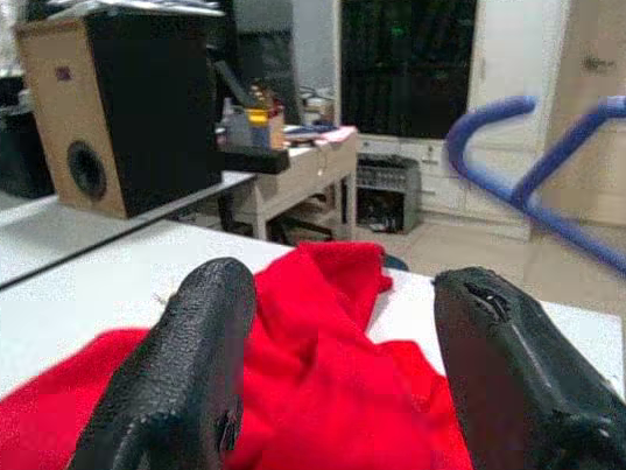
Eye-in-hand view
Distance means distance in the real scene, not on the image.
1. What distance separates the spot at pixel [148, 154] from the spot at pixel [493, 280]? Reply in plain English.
It's about 32.2 in.
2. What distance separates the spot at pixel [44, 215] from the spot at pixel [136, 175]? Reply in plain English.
It's about 7.5 in.
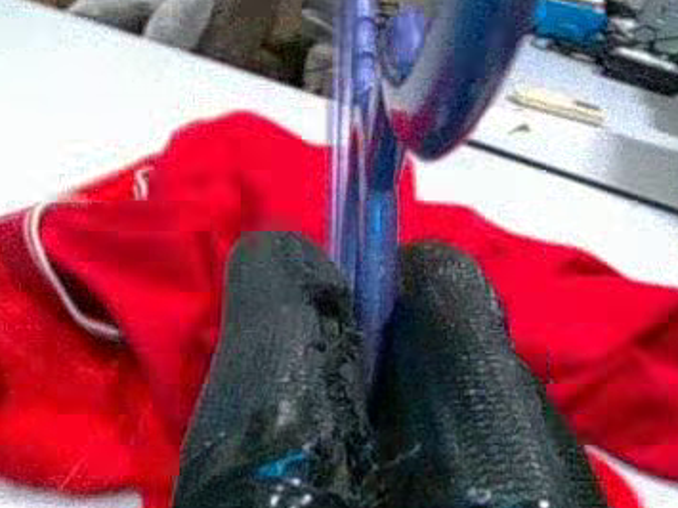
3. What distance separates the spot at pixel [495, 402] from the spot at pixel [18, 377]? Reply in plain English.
It's about 12.4 in.
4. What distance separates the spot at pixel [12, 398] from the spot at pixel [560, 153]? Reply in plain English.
It's about 27.8 in.
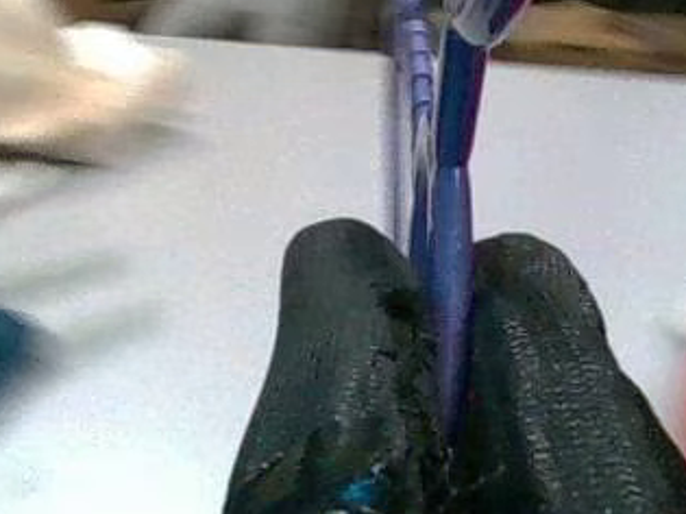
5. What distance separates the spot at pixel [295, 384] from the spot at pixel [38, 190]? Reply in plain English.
It's about 16.9 in.
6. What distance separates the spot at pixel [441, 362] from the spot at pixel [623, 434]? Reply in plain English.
It's about 0.7 in.
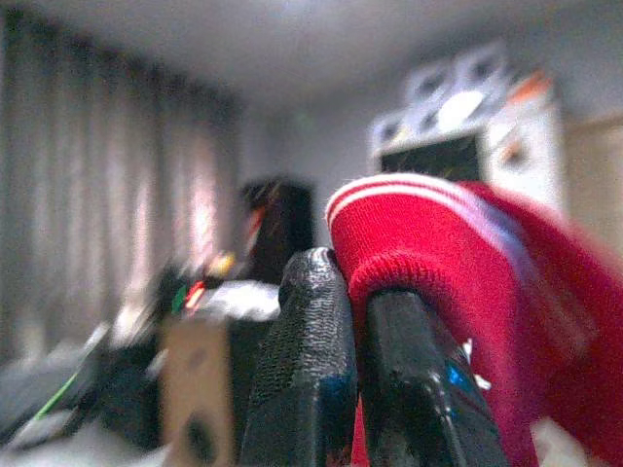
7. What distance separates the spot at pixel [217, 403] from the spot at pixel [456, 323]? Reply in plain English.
It's about 33.9 in.
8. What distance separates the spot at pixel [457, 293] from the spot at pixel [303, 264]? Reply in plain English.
It's about 1.2 in.
